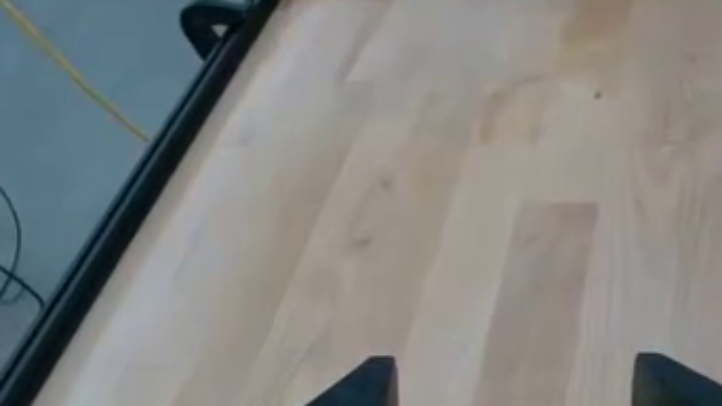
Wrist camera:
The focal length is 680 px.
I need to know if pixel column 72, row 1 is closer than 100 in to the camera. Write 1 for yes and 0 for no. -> 0
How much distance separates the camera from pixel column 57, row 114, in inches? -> around 104.6 in
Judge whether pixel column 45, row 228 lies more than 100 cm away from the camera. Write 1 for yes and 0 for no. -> 1
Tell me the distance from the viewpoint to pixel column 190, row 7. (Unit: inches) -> around 26.6 in
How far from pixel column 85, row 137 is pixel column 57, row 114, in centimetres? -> around 26.1 cm
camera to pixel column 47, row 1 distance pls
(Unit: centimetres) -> around 346.8 cm
